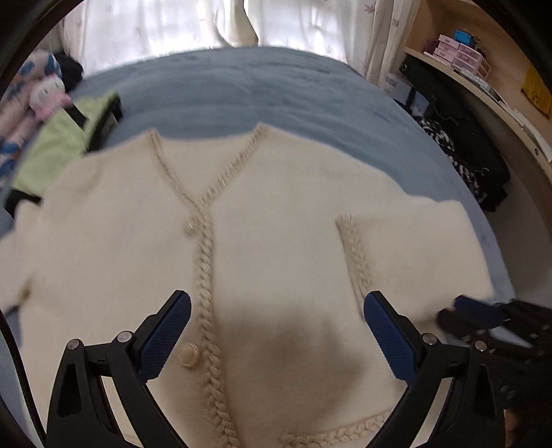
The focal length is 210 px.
[request] How far away from the viewer does the blue bed near (276, 90) sit?
Options: 463 mm | 786 mm
[reply] 463 mm
[request] is the surface at (294, 87) nearer to camera compared to the surface at (246, 285)
Options: Yes | No
[reply] No
[request] From where this photo was taken, how far away is the surface at (310, 290)?
Options: 325 mm | 207 mm
[reply] 207 mm
[request] What is the distance between the camera and the surface at (222, 345)?
Options: 265 mm | 168 mm
[reply] 168 mm
